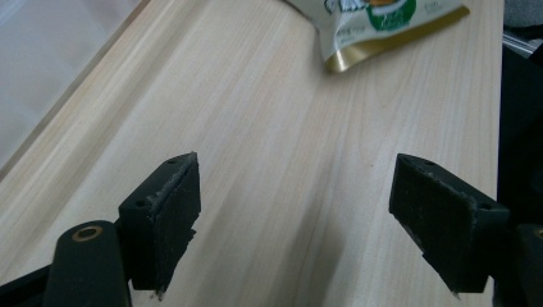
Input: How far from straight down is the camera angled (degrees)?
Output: Around 23 degrees.
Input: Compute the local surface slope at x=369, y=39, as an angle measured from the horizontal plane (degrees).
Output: Around 19 degrees.
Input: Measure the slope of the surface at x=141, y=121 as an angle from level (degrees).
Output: Around 0 degrees.
